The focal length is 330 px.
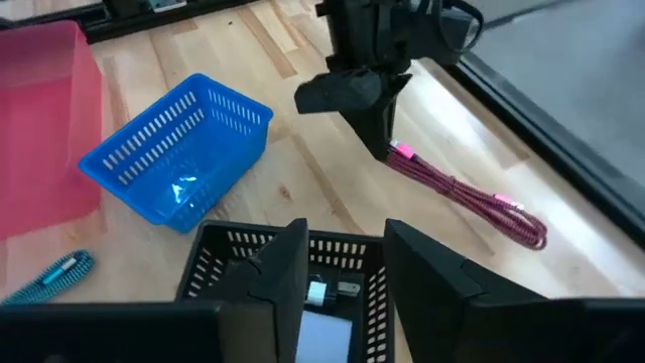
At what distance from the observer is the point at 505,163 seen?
0.364 metres

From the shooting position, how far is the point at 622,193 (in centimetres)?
32.3

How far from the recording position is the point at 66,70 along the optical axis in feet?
1.428

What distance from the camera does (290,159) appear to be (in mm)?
367

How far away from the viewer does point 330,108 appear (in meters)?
0.230

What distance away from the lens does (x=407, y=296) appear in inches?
3.39

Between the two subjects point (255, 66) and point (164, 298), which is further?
point (255, 66)

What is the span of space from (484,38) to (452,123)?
1.916 m

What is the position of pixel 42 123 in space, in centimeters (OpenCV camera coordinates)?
(-33.9, -6.7, 39.6)

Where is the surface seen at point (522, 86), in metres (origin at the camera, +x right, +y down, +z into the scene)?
(1.063, -0.488, 1.721)

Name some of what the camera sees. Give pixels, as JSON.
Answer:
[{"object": "cable", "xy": [474, 202]}]

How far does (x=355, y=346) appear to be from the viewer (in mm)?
258

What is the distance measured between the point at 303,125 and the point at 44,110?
1.072 feet

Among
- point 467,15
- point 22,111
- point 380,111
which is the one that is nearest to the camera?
point 467,15

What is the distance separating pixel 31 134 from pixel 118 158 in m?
0.163

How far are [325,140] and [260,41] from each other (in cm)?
21.4

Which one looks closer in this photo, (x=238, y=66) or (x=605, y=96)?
(x=238, y=66)

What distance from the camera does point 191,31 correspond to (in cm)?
50.3
